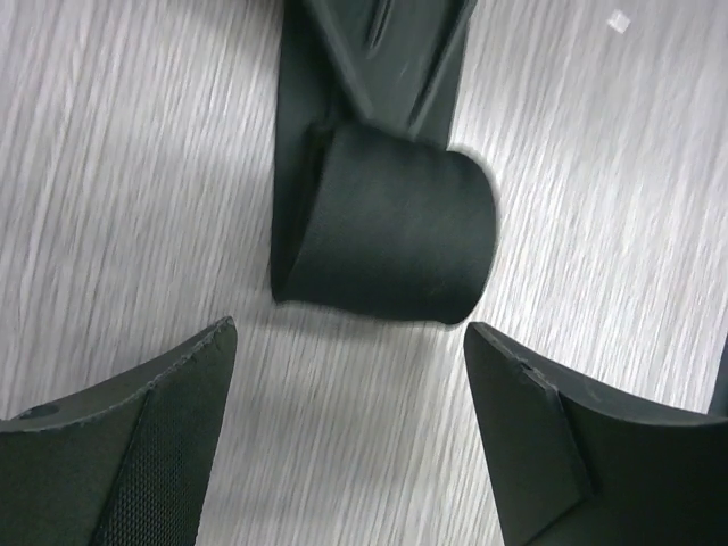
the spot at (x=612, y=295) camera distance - 190 mm
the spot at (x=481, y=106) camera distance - 172 mm
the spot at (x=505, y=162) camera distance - 176 mm
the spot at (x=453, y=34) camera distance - 130 mm
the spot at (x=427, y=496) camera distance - 174 mm
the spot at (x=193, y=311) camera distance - 151 mm
